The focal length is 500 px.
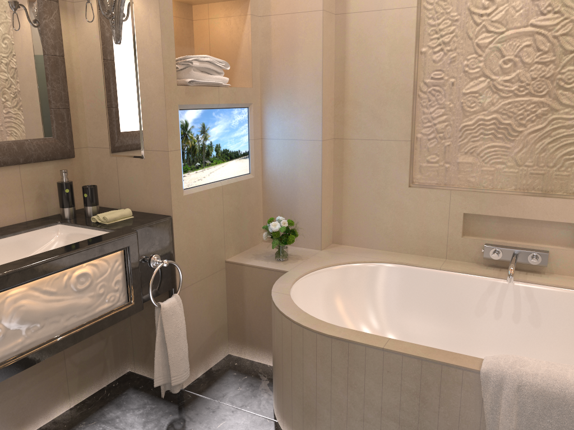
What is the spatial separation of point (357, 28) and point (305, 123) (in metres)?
0.55

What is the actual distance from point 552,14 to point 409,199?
1.03m

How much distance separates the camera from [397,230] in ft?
8.72

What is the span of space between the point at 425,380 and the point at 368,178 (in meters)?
1.29

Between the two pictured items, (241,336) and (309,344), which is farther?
(241,336)

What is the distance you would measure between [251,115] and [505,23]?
1297 millimetres

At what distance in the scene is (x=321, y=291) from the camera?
2455mm

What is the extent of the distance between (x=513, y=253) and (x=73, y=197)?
6.64ft

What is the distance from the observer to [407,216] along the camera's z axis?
261 centimetres

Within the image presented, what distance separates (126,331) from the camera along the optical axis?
2.49m

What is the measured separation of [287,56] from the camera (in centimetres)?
259

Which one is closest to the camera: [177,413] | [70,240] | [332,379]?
[332,379]

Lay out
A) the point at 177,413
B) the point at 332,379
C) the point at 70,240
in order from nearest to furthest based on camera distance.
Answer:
the point at 332,379 < the point at 70,240 < the point at 177,413

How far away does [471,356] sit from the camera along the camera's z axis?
160 centimetres

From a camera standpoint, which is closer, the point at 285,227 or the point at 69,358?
the point at 69,358

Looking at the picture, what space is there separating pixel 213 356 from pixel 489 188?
1624 mm

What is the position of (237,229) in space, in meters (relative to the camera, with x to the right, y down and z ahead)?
(-0.26, 0.08, 2.66)

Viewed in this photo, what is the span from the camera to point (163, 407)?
2.24 metres

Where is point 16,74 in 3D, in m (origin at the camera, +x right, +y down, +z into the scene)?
(-1.08, -0.56, 1.99)

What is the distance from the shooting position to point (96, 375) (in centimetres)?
235

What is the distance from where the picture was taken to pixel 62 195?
2106 millimetres

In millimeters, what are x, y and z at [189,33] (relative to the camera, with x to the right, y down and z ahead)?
(-532, -995, 2720)

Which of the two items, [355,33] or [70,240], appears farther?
[355,33]
